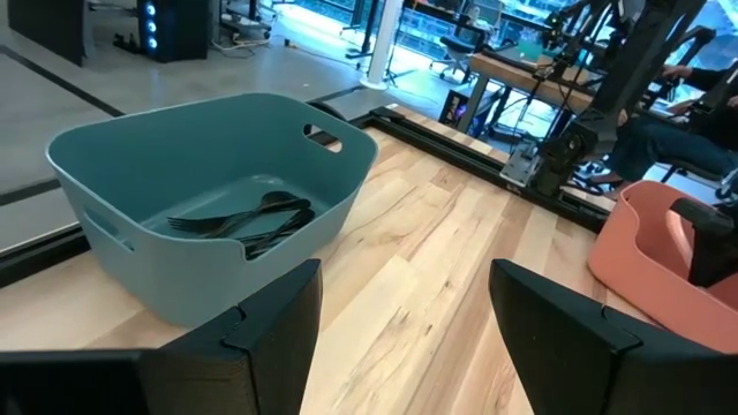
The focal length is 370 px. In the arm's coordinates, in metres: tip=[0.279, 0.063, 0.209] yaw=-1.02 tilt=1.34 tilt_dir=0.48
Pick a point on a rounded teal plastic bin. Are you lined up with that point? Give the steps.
Rounded teal plastic bin: pixel (151, 197)
Spot straight below the gripper: below the image
Gap right in the image ≈ -0.198 m
Gap up in the image ≈ 0.245 m
Image right, in the arm's axes = (cos(yaw), sin(yaw)) = (cos(-1.02), sin(-1.02)) = (0.523, -0.852)
Image up, in the arm's axes = (-sin(yaw), cos(yaw)) = (0.852, 0.523)
Move = gap right × image right + gap up × image up = -0.198 × (0.523, -0.852) + 0.245 × (0.852, 0.523) = (0.105, 0.297) m
New position = tip + move = (0.279, 0.063) + (0.105, 0.297) = (0.384, 0.360) m
Length of the move = √(0.105² + 0.297²) = 0.315 m
Lined up (within 0.02 m)? 0.315 ≥ 0.02, so no
